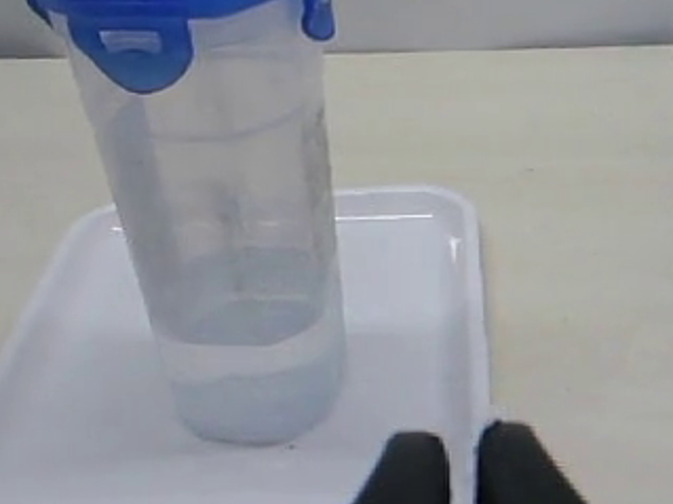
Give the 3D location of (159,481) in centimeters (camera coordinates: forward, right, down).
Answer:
(38.3, -6.4, 8.3)

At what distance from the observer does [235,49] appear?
11.38 inches

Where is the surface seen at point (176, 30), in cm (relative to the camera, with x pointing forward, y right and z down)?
(28.0, -4.2, -5.8)

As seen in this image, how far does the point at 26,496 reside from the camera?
15.10 inches

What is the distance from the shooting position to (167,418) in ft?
1.35

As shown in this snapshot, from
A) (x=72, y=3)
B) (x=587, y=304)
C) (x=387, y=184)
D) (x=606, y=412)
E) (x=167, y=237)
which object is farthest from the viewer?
(x=387, y=184)

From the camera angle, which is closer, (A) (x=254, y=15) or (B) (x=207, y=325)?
(A) (x=254, y=15)

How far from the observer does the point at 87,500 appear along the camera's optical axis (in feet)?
1.24

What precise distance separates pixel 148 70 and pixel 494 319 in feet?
0.69

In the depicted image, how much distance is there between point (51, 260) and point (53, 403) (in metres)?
0.09

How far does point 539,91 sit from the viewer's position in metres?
0.63

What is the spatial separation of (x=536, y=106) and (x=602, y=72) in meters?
0.06

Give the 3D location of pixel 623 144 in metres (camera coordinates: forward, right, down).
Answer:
(0.561, 0.157, -0.059)

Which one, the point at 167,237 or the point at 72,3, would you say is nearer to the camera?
the point at 72,3

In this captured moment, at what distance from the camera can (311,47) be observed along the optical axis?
0.31 m

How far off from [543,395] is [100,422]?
0.566 feet

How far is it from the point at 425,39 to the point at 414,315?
30.1 centimetres

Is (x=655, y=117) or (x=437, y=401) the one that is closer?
(x=437, y=401)

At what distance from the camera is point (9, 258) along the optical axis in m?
0.52

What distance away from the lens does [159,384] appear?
16.84 inches

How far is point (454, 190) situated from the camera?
0.54 m

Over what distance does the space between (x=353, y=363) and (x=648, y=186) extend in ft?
0.64

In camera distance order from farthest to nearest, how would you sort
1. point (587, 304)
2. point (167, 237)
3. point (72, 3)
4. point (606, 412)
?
point (587, 304) > point (606, 412) > point (167, 237) > point (72, 3)
